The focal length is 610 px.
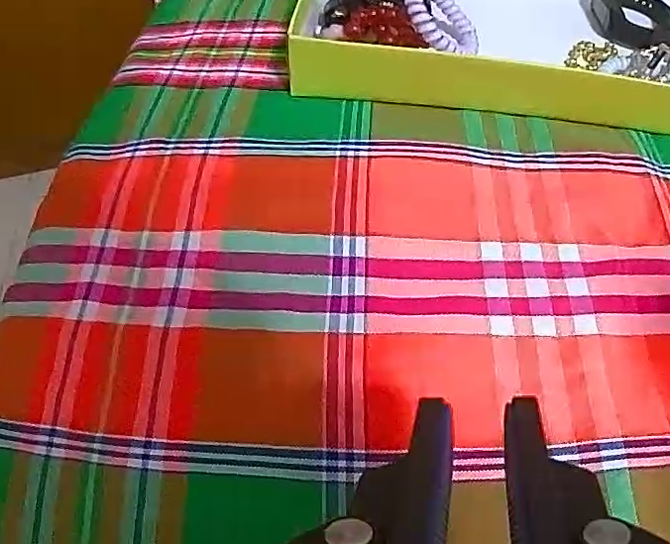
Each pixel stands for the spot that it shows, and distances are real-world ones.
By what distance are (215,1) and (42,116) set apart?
0.673m

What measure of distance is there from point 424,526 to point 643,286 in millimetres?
172

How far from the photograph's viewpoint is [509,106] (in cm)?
27.4

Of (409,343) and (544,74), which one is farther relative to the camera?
(544,74)

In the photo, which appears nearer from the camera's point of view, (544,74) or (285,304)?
(285,304)

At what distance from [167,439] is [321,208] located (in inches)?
4.25

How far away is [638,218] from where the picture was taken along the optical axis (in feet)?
0.773

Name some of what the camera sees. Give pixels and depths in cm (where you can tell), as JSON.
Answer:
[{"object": "black band", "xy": [635, 10]}, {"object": "yellow tray", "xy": [541, 93], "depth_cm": 26.5}, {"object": "purple coil hair tie", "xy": [442, 21]}, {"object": "gold chain", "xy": [602, 54]}]

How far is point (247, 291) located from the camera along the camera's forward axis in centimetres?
22.2

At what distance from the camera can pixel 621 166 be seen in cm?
25.3

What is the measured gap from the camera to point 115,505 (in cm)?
17.6

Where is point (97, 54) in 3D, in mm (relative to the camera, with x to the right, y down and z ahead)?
(-366, -309, 816)

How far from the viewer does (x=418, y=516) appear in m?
0.086

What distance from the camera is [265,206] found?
24.5 centimetres

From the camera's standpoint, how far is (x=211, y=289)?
22.3cm

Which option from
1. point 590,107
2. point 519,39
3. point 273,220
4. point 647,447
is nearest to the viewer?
point 647,447

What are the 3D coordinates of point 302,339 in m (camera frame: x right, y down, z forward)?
(-0.011, 0.023, 0.210)

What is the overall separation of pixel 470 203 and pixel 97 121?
0.187 meters
